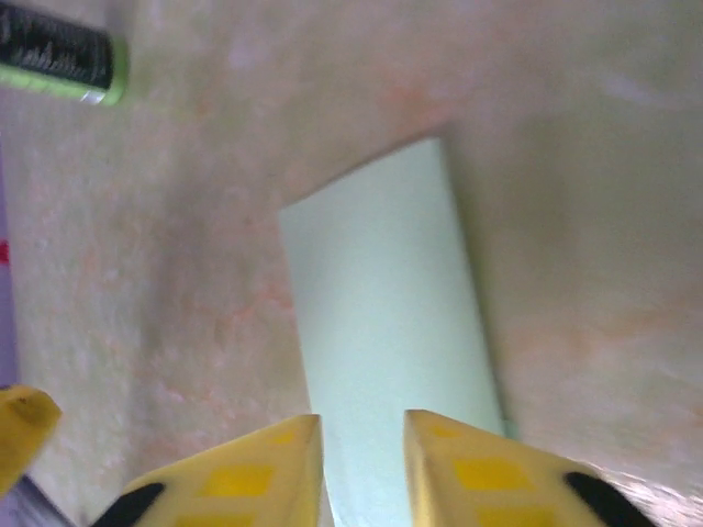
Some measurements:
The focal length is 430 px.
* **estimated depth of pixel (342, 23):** 182 millimeters.
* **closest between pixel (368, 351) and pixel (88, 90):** Pixel (368, 351).
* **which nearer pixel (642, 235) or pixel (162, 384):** Pixel (642, 235).
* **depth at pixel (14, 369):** 585 millimeters.
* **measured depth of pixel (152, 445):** 320 millimeters.
